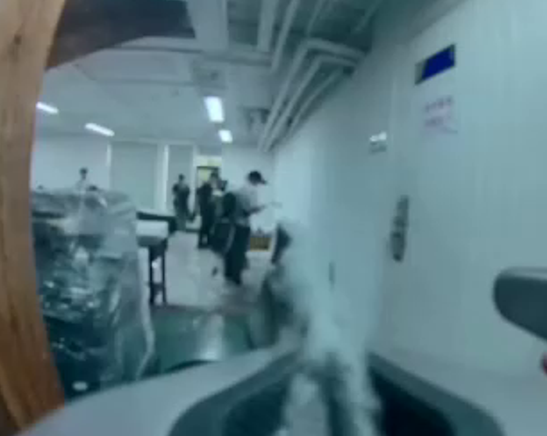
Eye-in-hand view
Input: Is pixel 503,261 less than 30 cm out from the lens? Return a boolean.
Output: False
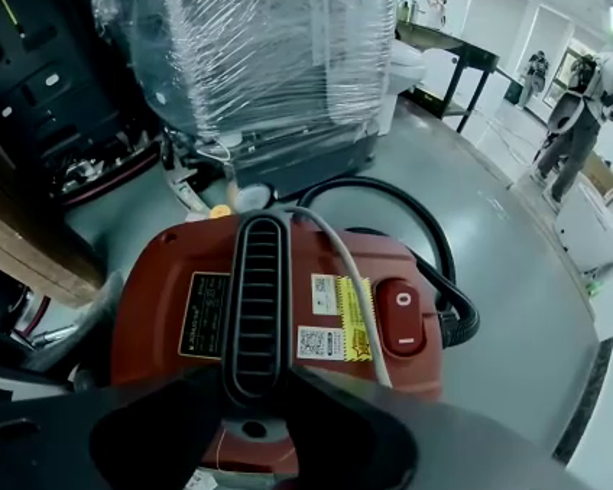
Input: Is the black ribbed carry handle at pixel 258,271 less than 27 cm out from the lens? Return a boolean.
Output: True
